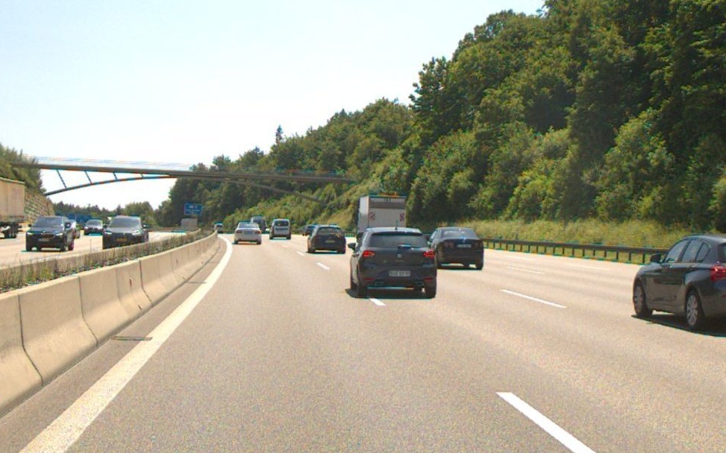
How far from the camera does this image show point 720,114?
6864 centimetres

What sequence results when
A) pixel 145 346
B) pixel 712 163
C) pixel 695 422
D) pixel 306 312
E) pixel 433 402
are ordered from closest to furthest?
pixel 695 422 < pixel 433 402 < pixel 145 346 < pixel 306 312 < pixel 712 163

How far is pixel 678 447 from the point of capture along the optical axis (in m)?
8.56

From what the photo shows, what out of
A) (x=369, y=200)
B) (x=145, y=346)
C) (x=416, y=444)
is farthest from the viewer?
(x=369, y=200)

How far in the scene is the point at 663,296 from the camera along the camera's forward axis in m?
20.2

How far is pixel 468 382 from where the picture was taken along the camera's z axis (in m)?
11.8

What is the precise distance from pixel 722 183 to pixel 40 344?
53.9 m

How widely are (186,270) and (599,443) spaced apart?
2395 cm

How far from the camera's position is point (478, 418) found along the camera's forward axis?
9654 millimetres

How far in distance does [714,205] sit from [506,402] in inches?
2096

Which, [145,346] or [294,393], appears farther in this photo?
[145,346]

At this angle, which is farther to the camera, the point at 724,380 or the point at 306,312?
the point at 306,312

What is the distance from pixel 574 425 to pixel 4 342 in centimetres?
469

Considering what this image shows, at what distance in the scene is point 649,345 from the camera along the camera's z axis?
52.5 ft

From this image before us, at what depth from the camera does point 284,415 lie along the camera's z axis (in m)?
9.62

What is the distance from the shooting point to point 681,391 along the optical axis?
11460 mm

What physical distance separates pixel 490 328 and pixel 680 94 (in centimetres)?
5861

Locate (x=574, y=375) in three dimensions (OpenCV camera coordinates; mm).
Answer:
(2188, 1469, 12566)

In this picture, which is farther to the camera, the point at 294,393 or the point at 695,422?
the point at 294,393

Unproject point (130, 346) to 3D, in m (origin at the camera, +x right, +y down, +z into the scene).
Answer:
(-2.82, 1.39, 14.48)

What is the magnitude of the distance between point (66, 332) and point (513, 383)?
4.74 m

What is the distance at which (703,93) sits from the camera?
69.9m

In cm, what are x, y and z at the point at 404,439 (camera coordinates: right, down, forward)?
(29, 146, 863)
